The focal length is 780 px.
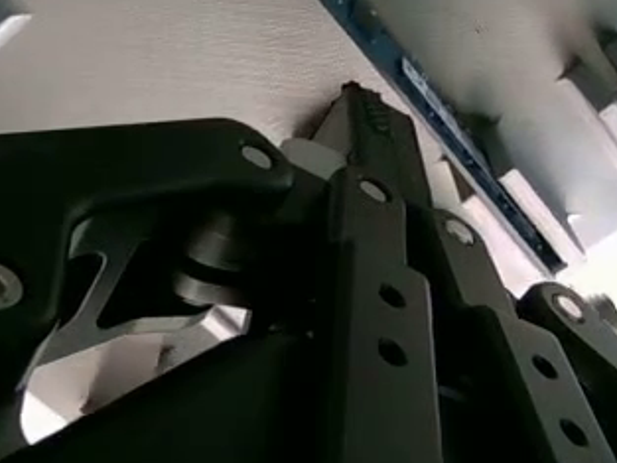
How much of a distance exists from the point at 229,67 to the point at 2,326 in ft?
0.409

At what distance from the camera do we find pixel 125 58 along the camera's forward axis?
0.611 ft

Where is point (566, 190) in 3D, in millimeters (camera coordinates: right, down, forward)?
(68, -11, 204)

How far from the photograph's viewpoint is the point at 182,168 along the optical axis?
106 millimetres

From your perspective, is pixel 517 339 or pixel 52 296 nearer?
pixel 52 296

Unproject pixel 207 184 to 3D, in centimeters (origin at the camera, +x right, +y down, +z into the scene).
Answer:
(-1.4, -0.7, 10.8)

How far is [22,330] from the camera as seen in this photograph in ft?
0.240

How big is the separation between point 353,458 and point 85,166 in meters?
0.050

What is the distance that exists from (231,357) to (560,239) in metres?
0.120

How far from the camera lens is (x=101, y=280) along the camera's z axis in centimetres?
10.2

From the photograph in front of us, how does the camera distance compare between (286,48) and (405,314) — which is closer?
(405,314)

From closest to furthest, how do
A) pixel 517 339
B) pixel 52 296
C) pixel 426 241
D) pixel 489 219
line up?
pixel 52 296 < pixel 517 339 < pixel 426 241 < pixel 489 219

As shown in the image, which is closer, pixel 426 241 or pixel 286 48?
pixel 426 241

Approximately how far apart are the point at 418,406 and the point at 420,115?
9.9 cm

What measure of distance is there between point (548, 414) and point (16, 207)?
0.208 feet

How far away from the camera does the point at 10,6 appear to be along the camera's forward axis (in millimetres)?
180

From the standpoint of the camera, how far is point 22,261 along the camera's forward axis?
8.0cm

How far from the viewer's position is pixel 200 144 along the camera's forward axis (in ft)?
0.370

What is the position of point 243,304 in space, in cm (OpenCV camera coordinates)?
(-1.0, 1.1, 11.6)

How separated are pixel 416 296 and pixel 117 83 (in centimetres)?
11.7

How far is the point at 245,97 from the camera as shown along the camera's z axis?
19.1 centimetres

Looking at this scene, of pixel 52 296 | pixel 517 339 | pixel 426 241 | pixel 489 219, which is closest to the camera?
pixel 52 296

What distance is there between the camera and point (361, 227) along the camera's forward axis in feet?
0.365
